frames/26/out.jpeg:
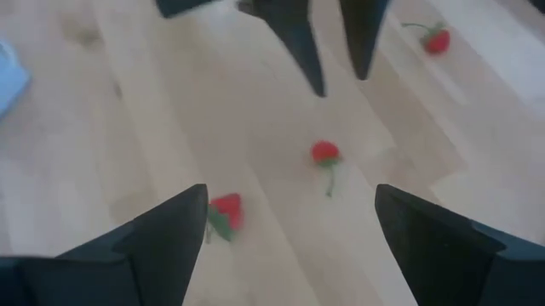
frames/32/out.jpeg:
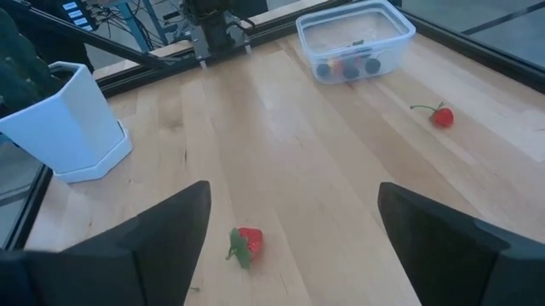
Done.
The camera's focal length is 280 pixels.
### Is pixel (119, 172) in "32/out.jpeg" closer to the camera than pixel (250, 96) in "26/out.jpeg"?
no

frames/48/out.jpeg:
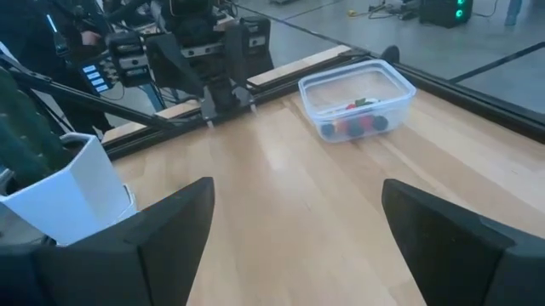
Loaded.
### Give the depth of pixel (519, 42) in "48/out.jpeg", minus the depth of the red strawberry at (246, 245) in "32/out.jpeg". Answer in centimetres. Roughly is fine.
208 cm

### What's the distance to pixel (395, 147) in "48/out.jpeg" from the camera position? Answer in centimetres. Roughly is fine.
43 cm

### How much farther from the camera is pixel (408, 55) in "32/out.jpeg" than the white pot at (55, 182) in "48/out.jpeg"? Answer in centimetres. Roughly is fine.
15 cm

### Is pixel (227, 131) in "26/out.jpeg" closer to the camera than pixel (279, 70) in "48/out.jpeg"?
yes

